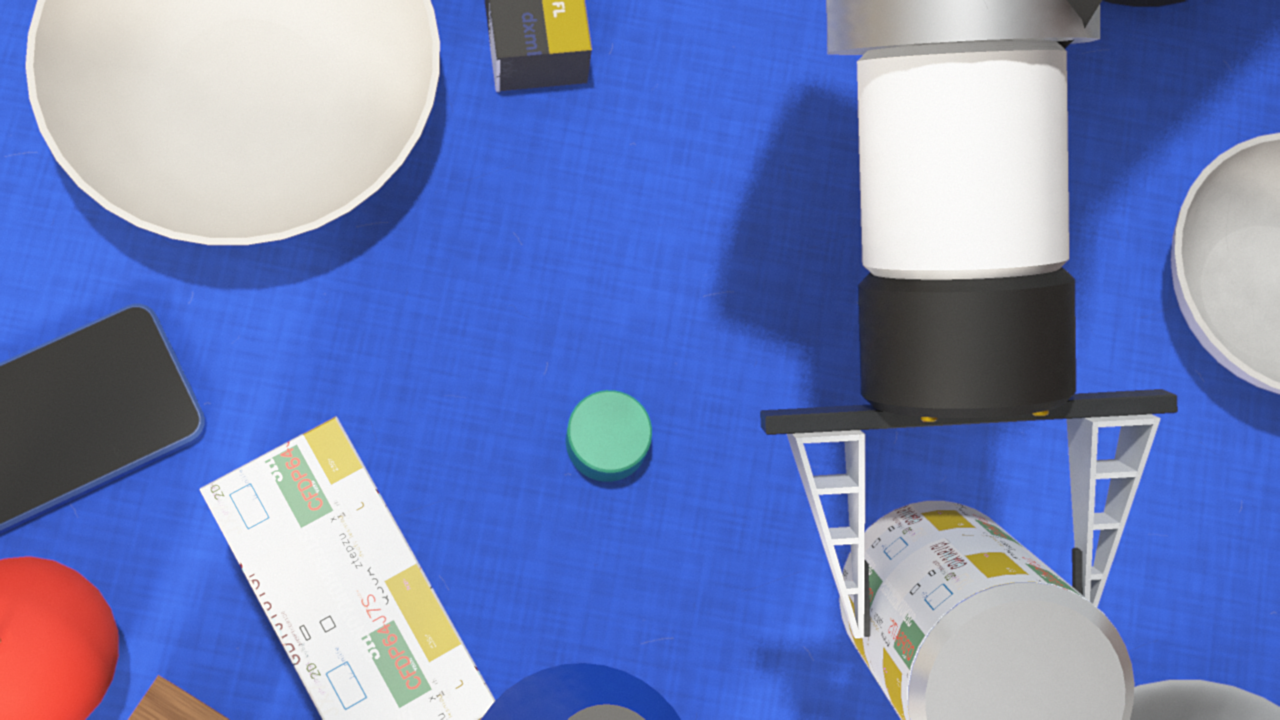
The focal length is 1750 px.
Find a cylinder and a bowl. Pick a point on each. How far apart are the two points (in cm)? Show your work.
Cylinder: pixel (608, 435), depth ≈ 75.7 cm
Bowl: pixel (231, 107), depth ≈ 80.2 cm
Offset in the image plane ≈ 22.8 cm
Depth offset = 80.2 - 75.7 = 4.5 cm
Total distance = √(offset in the image plane² + depth offset²) = √(22.8² + 4.5²) = 23.2 cm
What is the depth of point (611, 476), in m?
0.762
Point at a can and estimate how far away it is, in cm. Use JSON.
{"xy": [982, 625], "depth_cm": 49.5}
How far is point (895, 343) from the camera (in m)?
0.525
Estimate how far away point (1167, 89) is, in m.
0.851
